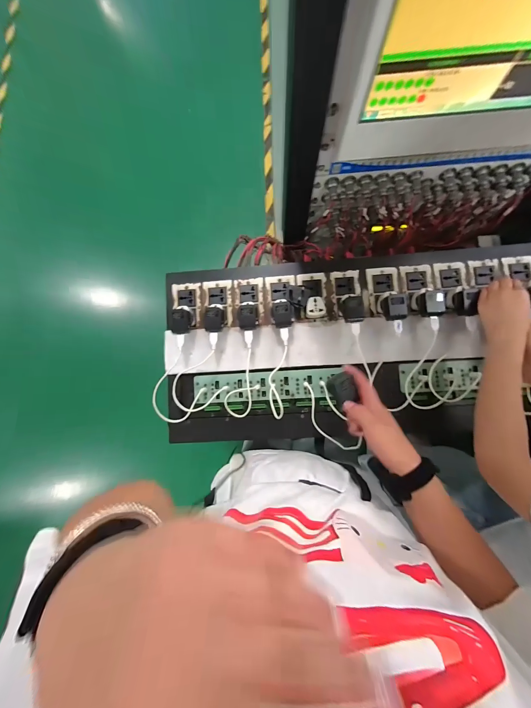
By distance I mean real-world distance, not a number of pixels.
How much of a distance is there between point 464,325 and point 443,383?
122mm

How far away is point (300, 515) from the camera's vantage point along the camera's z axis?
11.07 inches

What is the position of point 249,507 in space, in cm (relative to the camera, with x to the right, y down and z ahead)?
(-1.7, 16.7, 29.7)

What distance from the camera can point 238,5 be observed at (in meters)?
1.083

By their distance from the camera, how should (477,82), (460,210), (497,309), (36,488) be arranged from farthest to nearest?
(36,488), (460,210), (497,309), (477,82)

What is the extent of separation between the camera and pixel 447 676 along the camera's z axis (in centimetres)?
15.7

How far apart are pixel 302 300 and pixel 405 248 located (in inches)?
12.37

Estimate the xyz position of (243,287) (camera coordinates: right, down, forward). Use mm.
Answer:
(-50, -148, 606)

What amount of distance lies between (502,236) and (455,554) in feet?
2.700

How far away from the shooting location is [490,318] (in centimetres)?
47.0

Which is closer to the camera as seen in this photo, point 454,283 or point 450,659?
point 450,659

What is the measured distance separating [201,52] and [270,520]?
5.545 ft

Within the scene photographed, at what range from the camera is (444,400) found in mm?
508

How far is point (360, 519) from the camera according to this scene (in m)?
0.291

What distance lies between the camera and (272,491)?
1.078 feet

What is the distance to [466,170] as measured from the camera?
554mm

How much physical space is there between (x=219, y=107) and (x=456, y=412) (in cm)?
153.9

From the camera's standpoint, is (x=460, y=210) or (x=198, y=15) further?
(x=198, y=15)

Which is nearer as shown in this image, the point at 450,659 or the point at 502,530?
the point at 450,659

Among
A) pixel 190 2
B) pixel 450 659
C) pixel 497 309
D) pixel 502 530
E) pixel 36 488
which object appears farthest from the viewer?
pixel 36 488

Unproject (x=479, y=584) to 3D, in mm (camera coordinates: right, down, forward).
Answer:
(230, 248, 294)

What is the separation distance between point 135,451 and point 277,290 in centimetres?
218.9

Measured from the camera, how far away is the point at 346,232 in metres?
0.663
